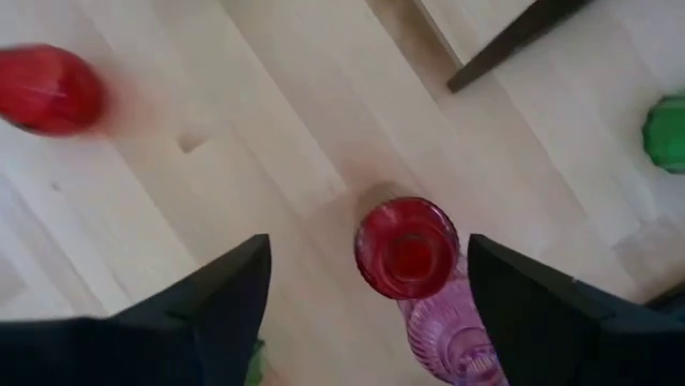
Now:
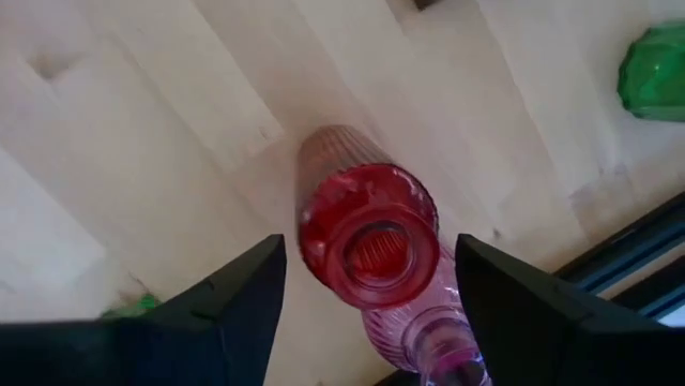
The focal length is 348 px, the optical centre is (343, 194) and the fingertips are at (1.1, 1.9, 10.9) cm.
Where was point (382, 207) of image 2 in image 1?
[416, 225]
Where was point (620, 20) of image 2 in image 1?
[634, 91]
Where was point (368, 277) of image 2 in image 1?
[402, 275]
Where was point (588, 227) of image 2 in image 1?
[639, 280]
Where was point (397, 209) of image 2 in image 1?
[428, 227]
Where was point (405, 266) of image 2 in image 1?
[429, 269]
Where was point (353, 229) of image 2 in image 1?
[392, 240]
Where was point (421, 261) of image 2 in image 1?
[440, 264]
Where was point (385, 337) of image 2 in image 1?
[425, 346]
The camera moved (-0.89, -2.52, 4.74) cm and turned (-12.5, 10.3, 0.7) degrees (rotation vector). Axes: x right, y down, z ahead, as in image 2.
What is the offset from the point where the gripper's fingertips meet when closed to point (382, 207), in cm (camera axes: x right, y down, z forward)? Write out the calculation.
In image 1: (416, 225)
Lens distortion: small
Corrected for the turn = (416, 225) rotated by (12.5, -10.3, -0.7) degrees = (352, 148)
Shift in y = 148 - 207 = -59 px
Pixels from centre = 148 - 194 = -46 px
Depth = (focal length · move down - pixels from centre · move ahead) / shift = (348 · (-2.52) - (-46) · 4.74) / (-59) = (-876.96 - (-218.04)) / (-59) = -658.92 / (-59) = 11.2 cm
Right of the camera = (x - centre x) · depth / focal length = (382 - 343) · 11.2 / 348 = 1.3 cm
Down from the camera = (y - centre y) · depth / focal length = (207 - 194) · 11.2 / 348 = 0.4 cm
From the fingertips = (right, down, depth) - fingertips = (1.3, 0.4, 11.2) - (1.1, 1.9, 10.9) = (0.2, -1.5, 0.3) cm
Is that point where the fingertips would close? maybe
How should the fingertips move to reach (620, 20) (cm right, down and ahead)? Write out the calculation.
In image 1: (634, 91)
Lens distortion: small
Corrected for the turn = (634, 91) rotated by (12.5, -10.3, -0.7) degrees = (559, 17)
Shift in x = 559 - 620 = -61 px
Pixels from centre = 559 - 343 = 216 px
Depth = (focal length · move right - pixels from centre · move ahead) / shift = (348 · (-0.89) - 216 · 4.74) / (-61) = (-309.72 - 1023.84) / (-61) = -1333.56 / (-61) = 21.9 cm
Right of the camera ≈ 17.7 cm
Down from the camera ≈ -11.1 cm
From the fingertips = (right, down, depth) - fingertips = (17.7, -11.1, 21.9) - (1.1, 1.9, 10.9) = (16.6, -13.0, 11.0) cm
Is that point where the fingertips would close? no
